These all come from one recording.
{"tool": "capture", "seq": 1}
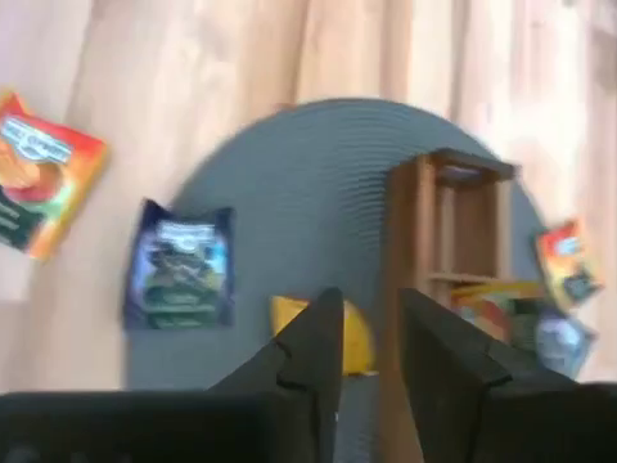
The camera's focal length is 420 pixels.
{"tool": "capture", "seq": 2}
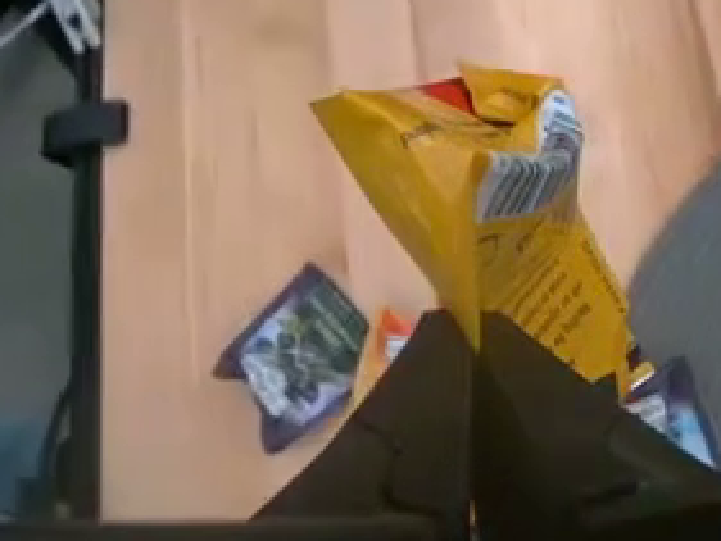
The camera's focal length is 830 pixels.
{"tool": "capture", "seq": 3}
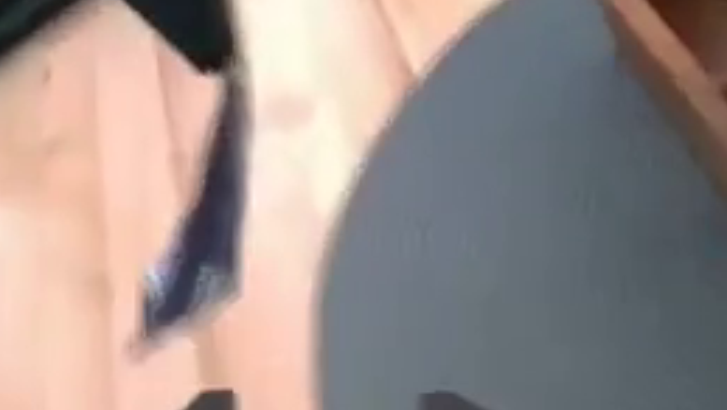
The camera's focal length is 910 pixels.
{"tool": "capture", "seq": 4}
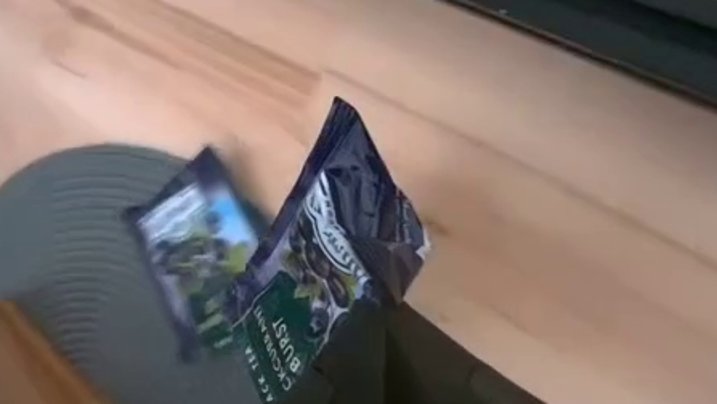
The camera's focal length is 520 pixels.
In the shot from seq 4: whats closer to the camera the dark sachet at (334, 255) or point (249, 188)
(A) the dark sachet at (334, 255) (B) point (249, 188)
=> A
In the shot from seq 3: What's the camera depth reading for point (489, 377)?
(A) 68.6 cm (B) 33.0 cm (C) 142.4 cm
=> B
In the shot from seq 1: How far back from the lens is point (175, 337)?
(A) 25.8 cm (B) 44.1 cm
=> A
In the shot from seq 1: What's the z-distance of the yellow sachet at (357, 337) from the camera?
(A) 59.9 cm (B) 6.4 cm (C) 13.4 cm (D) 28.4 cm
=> D
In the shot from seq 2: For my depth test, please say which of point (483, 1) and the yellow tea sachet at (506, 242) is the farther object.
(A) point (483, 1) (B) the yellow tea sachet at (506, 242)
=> A
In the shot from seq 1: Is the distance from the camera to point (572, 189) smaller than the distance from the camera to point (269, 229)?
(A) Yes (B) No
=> B
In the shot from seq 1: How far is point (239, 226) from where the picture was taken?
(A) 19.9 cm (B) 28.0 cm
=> B
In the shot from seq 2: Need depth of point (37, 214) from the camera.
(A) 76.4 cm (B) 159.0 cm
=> B
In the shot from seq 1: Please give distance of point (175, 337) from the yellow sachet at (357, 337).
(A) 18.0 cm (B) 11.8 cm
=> B
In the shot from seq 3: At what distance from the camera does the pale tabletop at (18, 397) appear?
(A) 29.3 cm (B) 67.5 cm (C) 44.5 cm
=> C
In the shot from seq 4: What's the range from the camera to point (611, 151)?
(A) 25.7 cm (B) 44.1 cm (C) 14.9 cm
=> C
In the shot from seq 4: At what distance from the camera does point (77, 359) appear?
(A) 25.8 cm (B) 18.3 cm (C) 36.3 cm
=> A
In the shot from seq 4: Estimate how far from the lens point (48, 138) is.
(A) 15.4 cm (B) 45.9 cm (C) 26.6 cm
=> C
